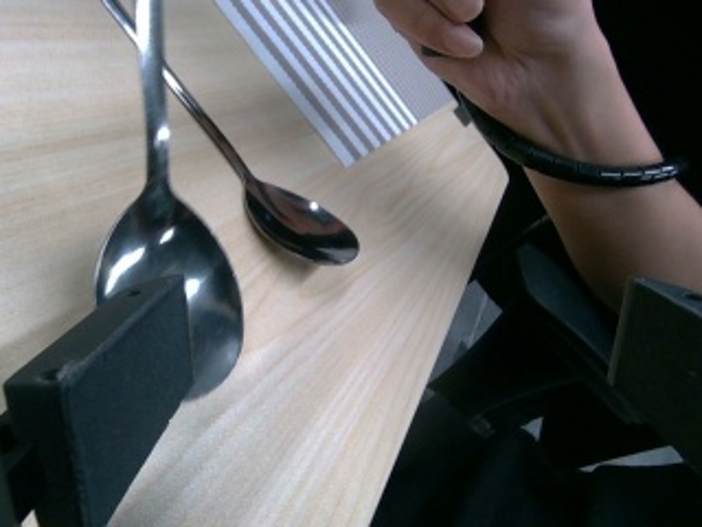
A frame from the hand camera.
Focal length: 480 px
Between the point at <626, 115> and the point at <678, 427>, the one lying at greater depth is the point at <626, 115>.
In this image, the depth of the point at <332, 258> is roughly 177 millimetres.
The point at <82, 315> lies at roughly 121 millimetres from the camera.
From the viewpoint of this photo, the point at <321, 411> is 160 millimetres away.
By my estimate, the point at <259, 271> is 174 millimetres from the camera.
The depth at the point at <86, 77> is 161 millimetres.
The point at <86, 77> and the point at <626, 115> sit about 229 millimetres from each other.
